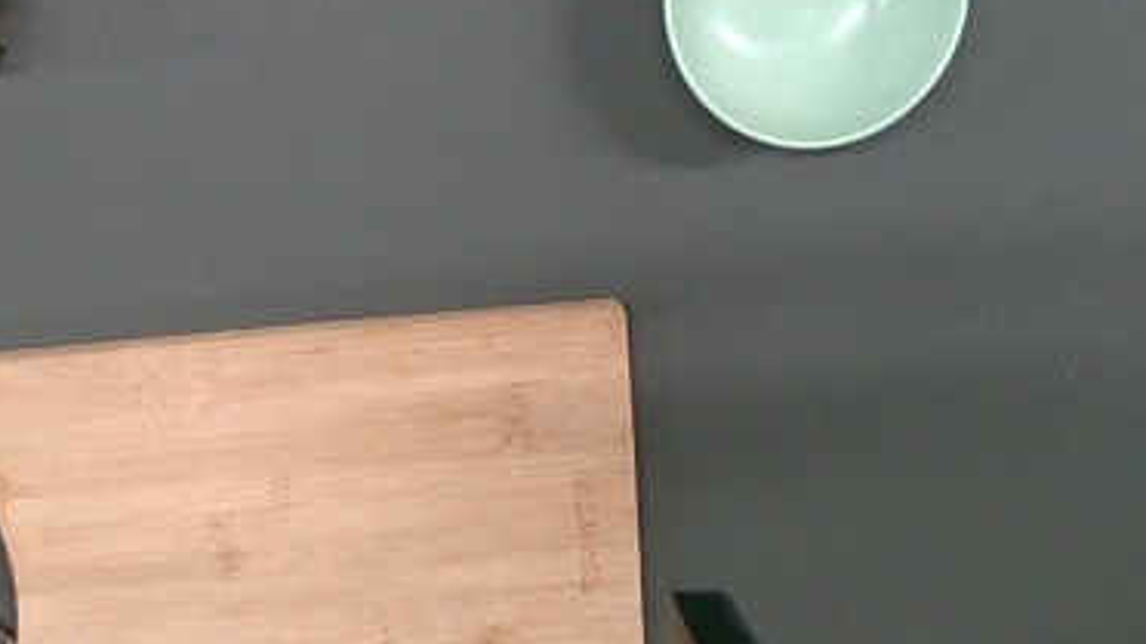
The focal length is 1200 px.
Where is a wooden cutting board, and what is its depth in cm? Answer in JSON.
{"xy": [315, 543], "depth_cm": 61.5}
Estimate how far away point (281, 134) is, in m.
0.588
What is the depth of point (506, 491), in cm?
60.9
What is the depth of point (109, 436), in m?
0.603
